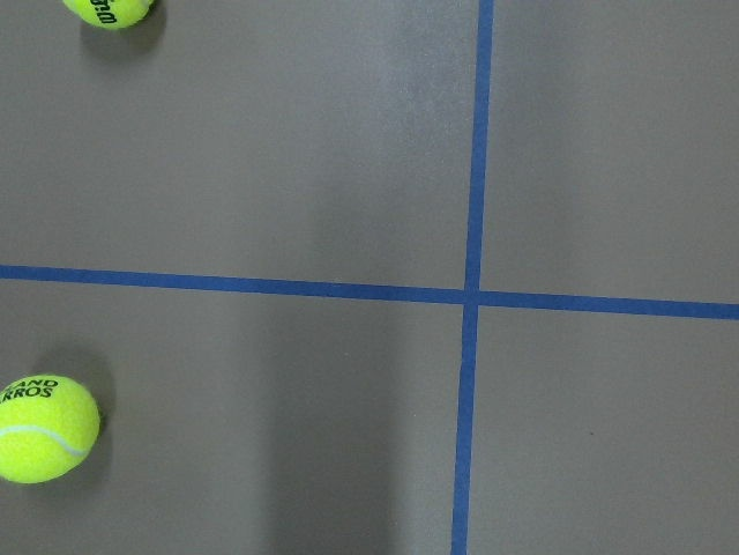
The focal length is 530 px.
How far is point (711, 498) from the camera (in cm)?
33.7
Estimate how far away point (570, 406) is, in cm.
35.1
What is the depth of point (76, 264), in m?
0.40
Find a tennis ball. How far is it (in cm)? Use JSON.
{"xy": [50, 416], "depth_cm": 32.8}
